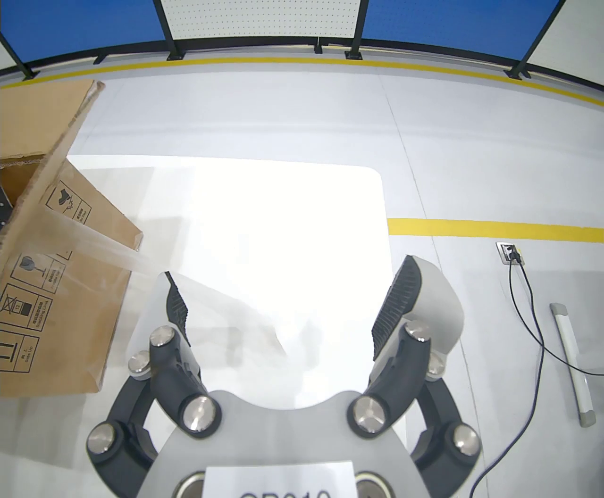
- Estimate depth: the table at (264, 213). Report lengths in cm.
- 38.3 cm
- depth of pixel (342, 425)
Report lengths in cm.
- 5.6 cm
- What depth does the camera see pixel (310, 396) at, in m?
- 0.271 m
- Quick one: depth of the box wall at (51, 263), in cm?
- 22.3 cm
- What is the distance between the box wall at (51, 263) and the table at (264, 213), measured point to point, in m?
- 0.264 m
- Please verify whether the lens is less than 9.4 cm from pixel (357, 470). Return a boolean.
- true
